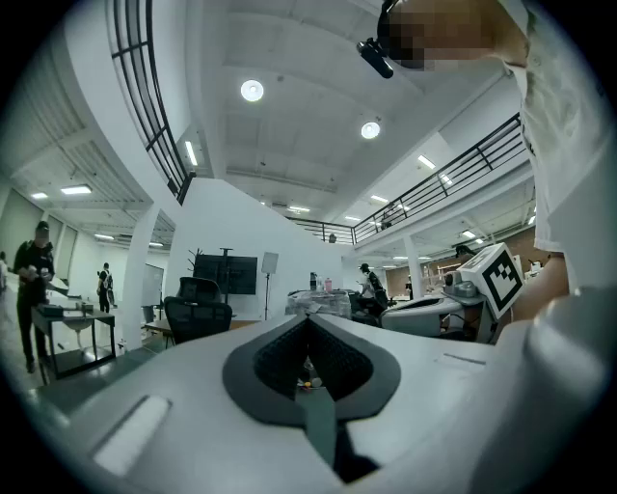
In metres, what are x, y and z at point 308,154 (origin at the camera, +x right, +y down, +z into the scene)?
(0.005, -3.594, 5.417)

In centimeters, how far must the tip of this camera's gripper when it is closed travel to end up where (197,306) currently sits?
106.1

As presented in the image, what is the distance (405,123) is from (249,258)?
587.2 cm

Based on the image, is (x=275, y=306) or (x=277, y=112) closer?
(x=275, y=306)

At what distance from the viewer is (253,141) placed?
468.1cm

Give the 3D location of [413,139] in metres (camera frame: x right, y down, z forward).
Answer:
(3.182, -3.126, 3.264)

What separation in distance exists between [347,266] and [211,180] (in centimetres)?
575.4

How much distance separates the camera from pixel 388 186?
6.248 m

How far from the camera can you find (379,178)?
193.50 inches

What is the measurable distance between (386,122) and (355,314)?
5.675 m

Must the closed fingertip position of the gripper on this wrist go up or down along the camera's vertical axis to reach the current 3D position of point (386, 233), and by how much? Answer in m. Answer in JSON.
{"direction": "up", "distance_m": 0.361}

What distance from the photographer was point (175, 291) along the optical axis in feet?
6.972

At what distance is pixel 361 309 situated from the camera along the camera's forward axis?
2108 millimetres

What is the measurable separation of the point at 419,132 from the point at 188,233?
6.550 metres

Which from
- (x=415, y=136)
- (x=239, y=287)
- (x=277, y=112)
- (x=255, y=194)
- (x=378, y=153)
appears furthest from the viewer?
(x=255, y=194)

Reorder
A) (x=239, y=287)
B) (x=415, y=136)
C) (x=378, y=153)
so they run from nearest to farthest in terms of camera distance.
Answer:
(x=239, y=287) < (x=415, y=136) < (x=378, y=153)

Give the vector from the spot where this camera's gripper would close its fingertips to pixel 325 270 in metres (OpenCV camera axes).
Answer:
(0.410, 0.620, 3.313)

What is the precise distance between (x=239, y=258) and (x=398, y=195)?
25.947 ft

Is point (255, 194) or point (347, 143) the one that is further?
point (255, 194)

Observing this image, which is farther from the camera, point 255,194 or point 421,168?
point 255,194

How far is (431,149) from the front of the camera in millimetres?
3941

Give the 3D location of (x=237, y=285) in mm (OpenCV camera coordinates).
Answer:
(-1244, 755, 2373)

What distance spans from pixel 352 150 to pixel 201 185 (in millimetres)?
5368

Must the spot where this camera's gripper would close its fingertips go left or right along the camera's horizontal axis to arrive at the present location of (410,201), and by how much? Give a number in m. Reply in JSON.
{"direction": "right", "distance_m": 3.330}

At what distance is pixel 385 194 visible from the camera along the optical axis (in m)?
6.792

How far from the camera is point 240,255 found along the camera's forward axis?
9.135ft

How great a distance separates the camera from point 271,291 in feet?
8.885
